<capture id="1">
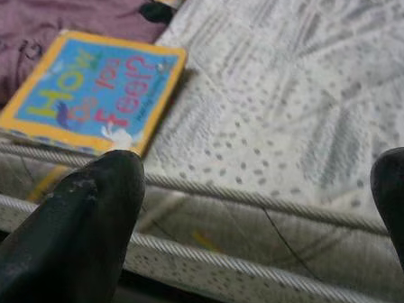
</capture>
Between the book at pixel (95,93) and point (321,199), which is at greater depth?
book at pixel (95,93)
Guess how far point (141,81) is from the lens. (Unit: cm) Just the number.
44.9
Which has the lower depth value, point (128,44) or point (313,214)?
point (313,214)
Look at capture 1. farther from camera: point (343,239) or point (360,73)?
point (360,73)
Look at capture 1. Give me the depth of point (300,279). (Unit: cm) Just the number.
33.5
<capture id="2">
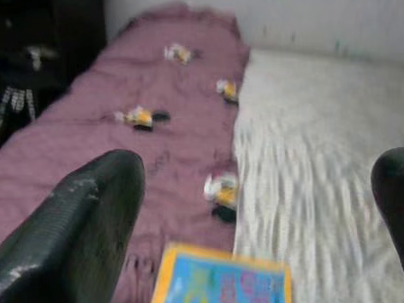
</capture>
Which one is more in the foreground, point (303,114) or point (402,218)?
point (402,218)
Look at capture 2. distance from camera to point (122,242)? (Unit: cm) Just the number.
9.0
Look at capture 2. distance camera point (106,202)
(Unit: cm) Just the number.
7.6
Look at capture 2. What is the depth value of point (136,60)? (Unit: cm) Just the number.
117.7
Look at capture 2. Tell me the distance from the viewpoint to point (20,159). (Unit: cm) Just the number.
74.7
